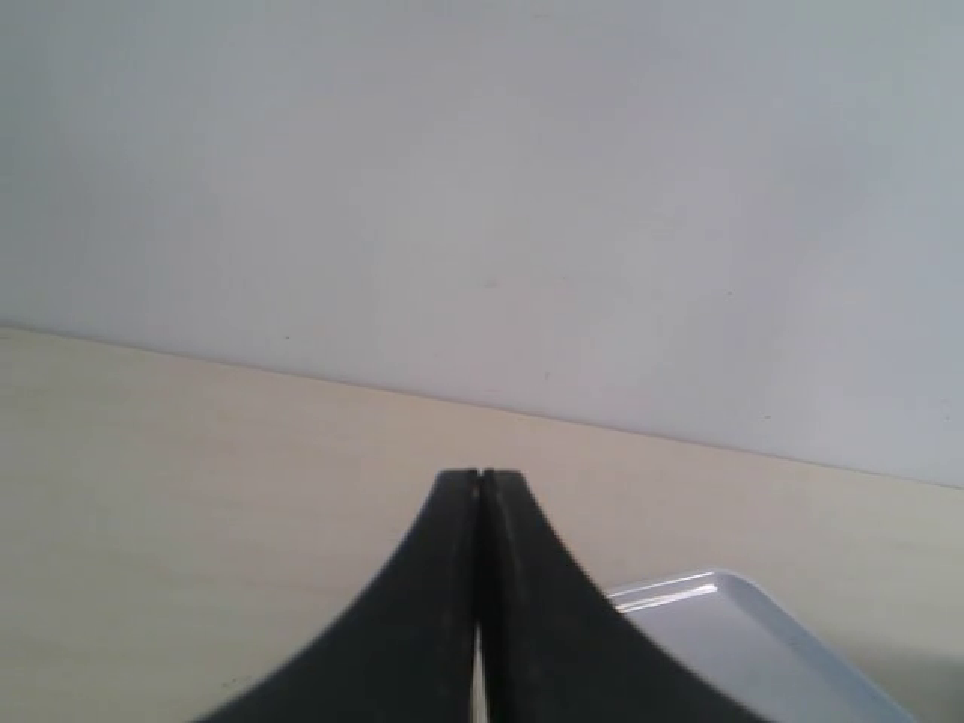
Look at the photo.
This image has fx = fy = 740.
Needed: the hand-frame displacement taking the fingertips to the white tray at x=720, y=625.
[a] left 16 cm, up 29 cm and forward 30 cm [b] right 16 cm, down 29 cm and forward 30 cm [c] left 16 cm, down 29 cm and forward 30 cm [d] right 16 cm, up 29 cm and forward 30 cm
b
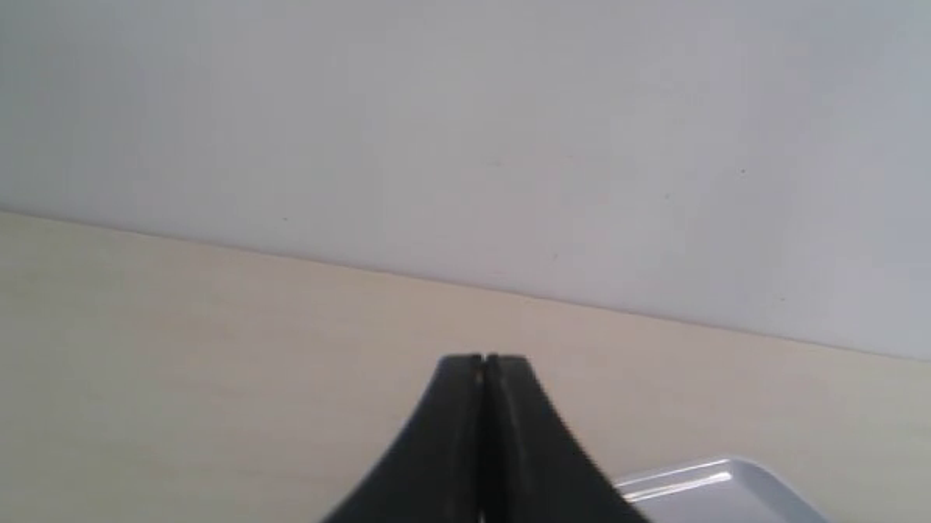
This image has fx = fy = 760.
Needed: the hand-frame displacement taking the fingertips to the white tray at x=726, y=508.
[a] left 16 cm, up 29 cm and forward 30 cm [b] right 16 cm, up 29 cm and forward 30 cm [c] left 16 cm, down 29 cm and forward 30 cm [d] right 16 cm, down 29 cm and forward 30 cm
d
